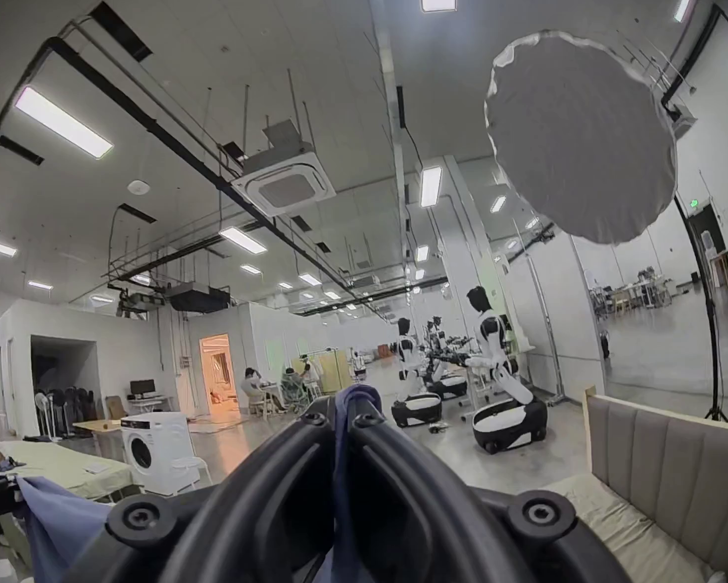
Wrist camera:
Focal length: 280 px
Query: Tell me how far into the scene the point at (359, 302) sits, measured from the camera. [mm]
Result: 8566mm.
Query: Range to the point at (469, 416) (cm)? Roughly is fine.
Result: 347cm.
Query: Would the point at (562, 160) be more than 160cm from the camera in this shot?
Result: No.
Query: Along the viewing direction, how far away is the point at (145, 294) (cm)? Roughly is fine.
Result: 627cm.
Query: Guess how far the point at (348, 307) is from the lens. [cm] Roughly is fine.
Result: 875cm.
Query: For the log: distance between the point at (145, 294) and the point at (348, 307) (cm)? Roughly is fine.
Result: 610cm.
